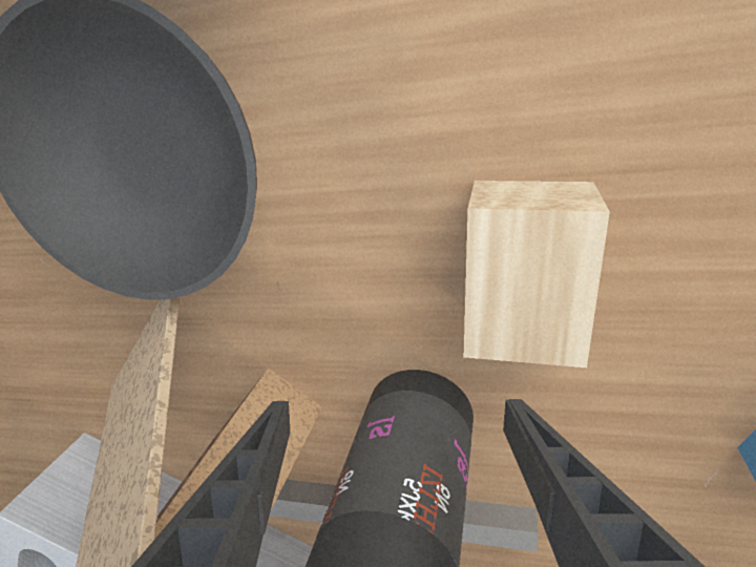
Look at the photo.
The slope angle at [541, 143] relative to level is 0 deg.
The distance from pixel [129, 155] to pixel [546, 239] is 0.159 meters.
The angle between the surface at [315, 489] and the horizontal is 90 deg.
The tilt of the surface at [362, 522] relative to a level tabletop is 90 deg.
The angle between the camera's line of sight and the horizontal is 61 deg.
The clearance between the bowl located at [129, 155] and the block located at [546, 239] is 0.068 meters.
